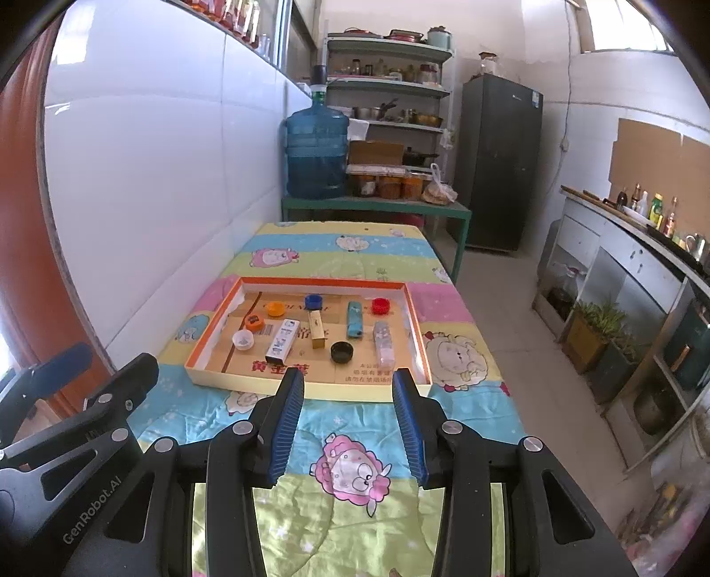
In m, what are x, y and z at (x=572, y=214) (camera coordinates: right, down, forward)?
(1.132, -0.457, 0.998)

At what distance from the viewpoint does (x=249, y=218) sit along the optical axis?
2.367 ft

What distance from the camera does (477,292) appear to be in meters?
1.542

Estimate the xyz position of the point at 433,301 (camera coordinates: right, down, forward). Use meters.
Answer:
(0.154, -0.005, 0.491)

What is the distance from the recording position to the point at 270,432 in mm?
76

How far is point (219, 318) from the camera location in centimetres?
39.0

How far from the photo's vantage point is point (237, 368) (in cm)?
33.6

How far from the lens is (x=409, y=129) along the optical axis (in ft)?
6.130

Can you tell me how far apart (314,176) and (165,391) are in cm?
99.9

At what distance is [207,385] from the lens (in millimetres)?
303

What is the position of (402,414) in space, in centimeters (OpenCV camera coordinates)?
(2.0, 4.1, 9.6)

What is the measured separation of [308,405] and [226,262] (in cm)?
44.1

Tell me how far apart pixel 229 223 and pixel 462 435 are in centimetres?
66.2

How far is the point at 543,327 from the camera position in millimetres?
1267

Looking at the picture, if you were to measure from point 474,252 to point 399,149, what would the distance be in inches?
50.95

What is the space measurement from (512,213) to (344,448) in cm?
227.7

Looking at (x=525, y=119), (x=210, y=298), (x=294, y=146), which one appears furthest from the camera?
(x=525, y=119)

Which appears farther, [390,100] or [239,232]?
[390,100]

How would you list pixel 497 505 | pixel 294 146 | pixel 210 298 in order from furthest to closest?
pixel 294 146 → pixel 210 298 → pixel 497 505

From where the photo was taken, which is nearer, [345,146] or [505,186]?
[345,146]

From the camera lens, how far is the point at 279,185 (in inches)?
39.45

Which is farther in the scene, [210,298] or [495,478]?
[210,298]

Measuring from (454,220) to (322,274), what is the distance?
206.4 cm
